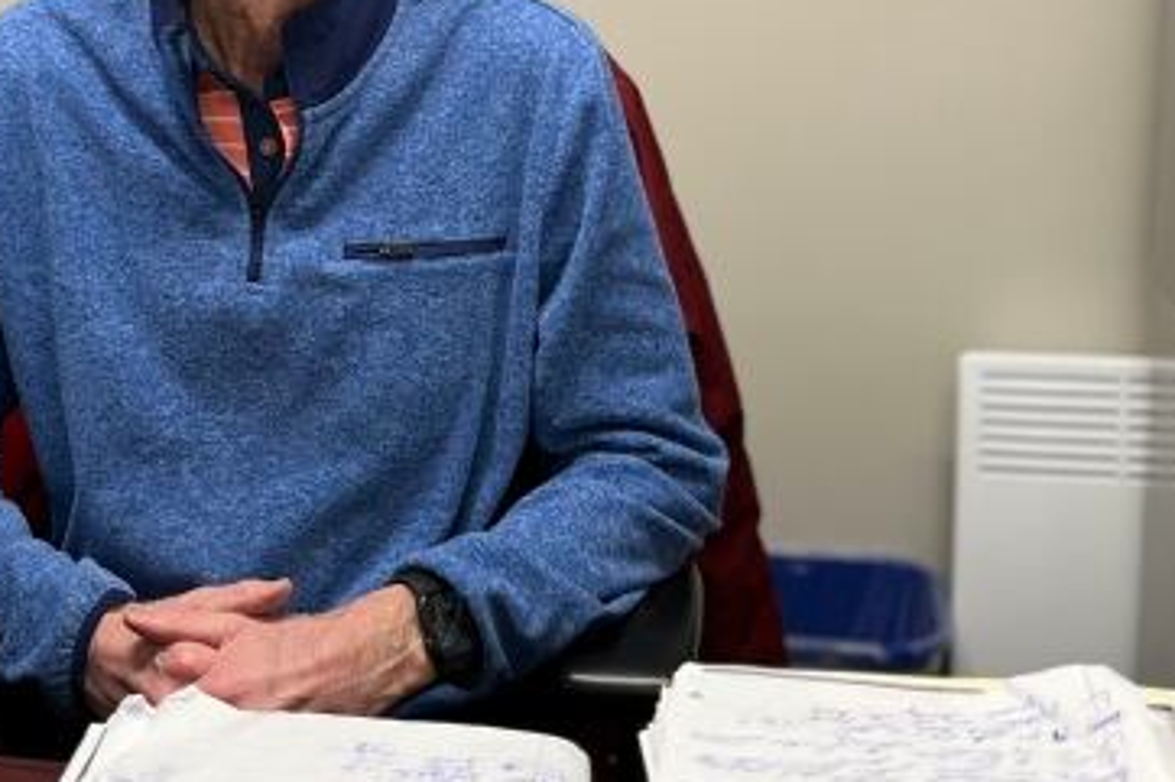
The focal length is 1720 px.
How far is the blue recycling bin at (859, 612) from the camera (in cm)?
220.5
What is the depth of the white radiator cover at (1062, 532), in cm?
210.2
